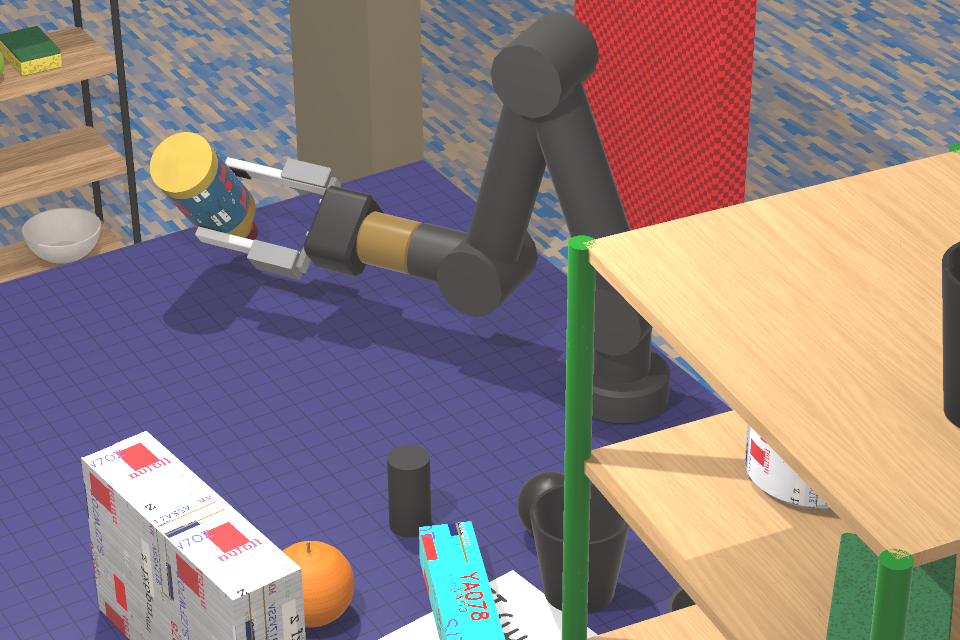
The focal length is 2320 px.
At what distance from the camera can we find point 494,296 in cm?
209.5

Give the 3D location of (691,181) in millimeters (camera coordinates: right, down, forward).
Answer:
(298, -195, 3278)

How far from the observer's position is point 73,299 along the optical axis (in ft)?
7.43

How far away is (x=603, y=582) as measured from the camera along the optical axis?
1840 millimetres

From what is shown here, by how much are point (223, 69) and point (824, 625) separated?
9.531 feet

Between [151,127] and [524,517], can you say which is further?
[151,127]

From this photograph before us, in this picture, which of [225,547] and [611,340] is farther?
[611,340]

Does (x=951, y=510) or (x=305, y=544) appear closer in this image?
(x=951, y=510)

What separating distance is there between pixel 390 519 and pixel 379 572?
2.30 inches

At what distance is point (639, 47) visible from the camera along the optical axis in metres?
3.29

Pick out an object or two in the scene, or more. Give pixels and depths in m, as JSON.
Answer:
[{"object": "cylinder", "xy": [409, 490], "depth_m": 1.917}, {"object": "bottle", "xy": [203, 185], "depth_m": 2.154}]

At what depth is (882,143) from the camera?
3.86 meters

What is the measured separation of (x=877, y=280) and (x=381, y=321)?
36.30 inches

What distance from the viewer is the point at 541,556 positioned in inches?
72.42

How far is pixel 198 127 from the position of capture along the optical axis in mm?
3923

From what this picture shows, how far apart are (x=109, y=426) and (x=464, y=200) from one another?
1.690ft

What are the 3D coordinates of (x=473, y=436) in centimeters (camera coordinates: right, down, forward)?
(-0.6, 10.4, 206.6)

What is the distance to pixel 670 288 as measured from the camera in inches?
53.55
